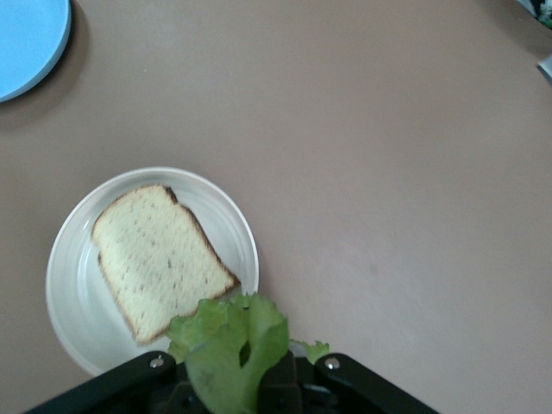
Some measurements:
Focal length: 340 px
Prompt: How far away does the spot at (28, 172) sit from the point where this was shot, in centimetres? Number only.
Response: 35.5

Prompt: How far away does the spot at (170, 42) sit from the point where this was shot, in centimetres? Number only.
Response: 37.5

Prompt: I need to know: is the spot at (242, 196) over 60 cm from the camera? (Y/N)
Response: N

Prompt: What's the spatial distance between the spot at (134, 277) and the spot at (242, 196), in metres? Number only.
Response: 0.128

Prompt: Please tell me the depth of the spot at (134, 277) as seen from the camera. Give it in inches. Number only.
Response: 12.3

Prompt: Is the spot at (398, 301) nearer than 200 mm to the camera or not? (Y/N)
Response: N

